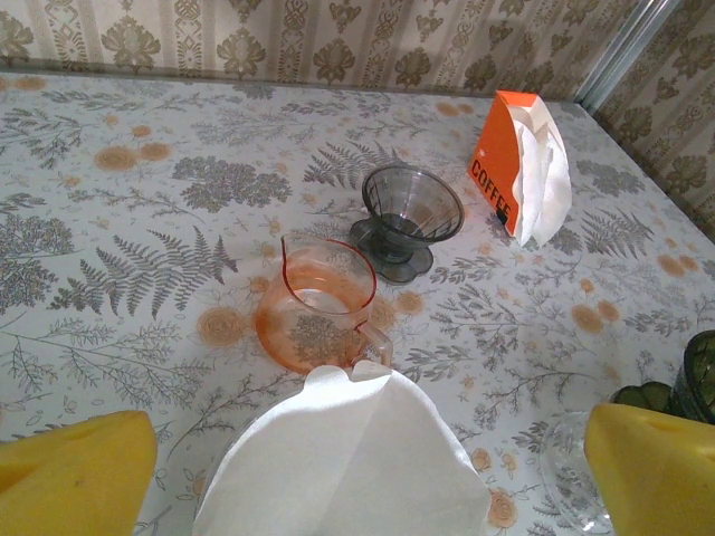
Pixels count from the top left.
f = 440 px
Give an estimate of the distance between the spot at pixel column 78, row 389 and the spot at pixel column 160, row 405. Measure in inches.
Just about 2.4 in.
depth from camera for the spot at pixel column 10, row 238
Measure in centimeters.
It's about 38.2 cm away.
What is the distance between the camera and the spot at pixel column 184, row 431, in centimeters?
32.5 cm or so.
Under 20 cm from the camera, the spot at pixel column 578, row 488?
no
